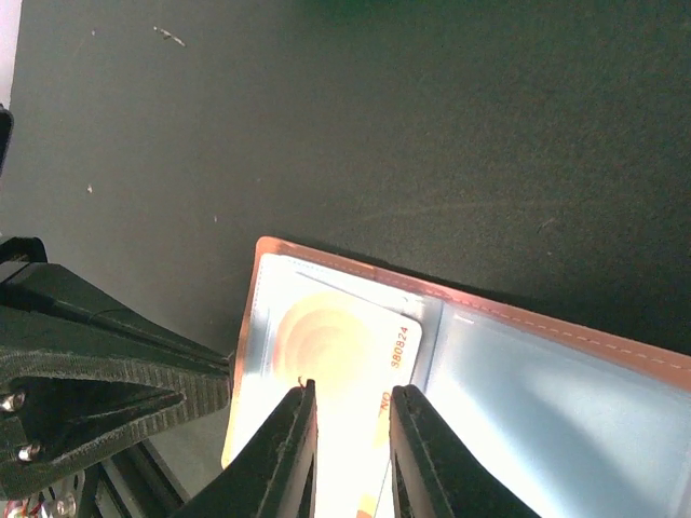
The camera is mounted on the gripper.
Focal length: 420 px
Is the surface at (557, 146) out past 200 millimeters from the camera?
No.

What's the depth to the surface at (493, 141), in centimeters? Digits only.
11.9

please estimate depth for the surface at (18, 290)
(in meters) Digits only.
0.136

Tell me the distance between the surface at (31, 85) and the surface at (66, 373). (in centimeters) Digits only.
39.4

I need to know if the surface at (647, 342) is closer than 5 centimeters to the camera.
No.

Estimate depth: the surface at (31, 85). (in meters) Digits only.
0.394

